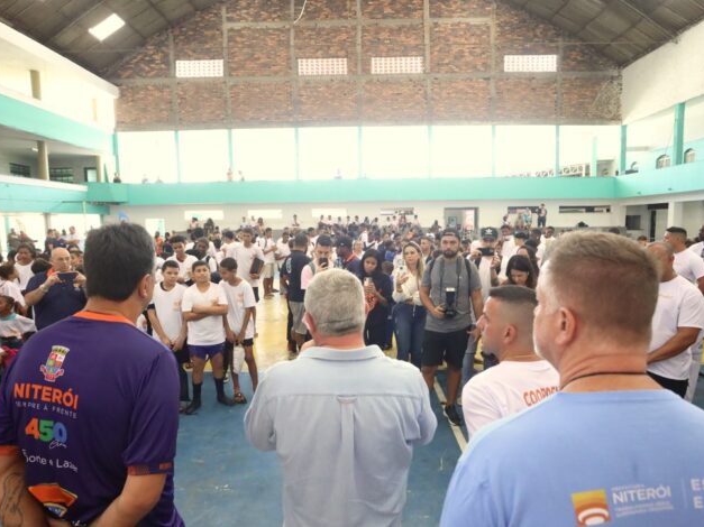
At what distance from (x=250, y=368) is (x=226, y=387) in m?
0.78

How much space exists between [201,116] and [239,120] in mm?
1749

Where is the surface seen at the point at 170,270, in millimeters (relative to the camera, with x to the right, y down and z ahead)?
(-2100, 83, 5209)

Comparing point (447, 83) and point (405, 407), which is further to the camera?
point (447, 83)

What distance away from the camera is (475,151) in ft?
68.9

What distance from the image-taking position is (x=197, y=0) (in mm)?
19164

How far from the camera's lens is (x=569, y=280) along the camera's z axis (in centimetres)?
101

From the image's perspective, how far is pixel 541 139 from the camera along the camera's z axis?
21.3 meters

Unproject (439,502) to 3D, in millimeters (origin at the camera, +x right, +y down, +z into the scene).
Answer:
(660, 1807, 3389)

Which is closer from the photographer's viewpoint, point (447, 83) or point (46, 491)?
point (46, 491)

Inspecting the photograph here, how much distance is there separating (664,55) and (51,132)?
23193 mm

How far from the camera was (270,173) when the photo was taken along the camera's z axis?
21195 mm

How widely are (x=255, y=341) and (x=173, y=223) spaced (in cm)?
1544

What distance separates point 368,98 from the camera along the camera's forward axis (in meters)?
20.4

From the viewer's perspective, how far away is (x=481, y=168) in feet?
69.0

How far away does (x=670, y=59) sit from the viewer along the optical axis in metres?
16.8

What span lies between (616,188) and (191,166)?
19.6 metres

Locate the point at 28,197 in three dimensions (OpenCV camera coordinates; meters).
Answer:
(-10.99, -2.24, 15.36)

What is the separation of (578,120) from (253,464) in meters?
21.6

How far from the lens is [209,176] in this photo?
2128 cm

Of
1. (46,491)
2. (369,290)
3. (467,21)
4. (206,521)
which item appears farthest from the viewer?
(467,21)

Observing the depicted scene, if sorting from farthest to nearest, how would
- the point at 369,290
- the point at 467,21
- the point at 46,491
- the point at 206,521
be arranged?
1. the point at 467,21
2. the point at 369,290
3. the point at 206,521
4. the point at 46,491

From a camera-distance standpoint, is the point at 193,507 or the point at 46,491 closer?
the point at 46,491
